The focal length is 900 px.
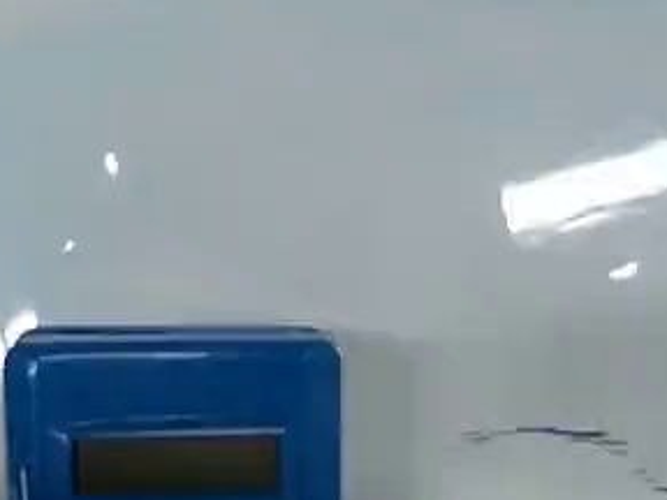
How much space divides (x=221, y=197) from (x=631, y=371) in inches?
3.20

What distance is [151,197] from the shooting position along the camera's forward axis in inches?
6.75

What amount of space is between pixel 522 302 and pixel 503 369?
0.042ft

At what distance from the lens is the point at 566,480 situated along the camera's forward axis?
0.534 ft

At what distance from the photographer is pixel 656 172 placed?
0.170 meters

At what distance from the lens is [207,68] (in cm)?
17.5

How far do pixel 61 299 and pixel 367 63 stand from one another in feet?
0.242

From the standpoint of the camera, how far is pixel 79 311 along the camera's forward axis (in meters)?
0.168

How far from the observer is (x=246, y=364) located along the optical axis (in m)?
0.129

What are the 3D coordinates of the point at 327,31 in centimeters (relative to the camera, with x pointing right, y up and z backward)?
(-0.1, 4.1, -17.5)

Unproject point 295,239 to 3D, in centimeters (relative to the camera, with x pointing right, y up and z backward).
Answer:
(-0.7, 0.2, -17.0)

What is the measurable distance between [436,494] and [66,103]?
103 millimetres

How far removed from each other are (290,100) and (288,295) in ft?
0.122

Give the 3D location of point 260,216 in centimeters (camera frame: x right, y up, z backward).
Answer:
(-1.4, 0.6, -17.1)

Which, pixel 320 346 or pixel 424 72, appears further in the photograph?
pixel 424 72

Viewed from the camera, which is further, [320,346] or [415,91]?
[415,91]

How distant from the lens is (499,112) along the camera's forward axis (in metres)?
0.172

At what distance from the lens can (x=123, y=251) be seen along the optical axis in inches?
6.70

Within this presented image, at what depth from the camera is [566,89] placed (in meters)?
0.172

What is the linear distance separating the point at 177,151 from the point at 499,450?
8.2 centimetres
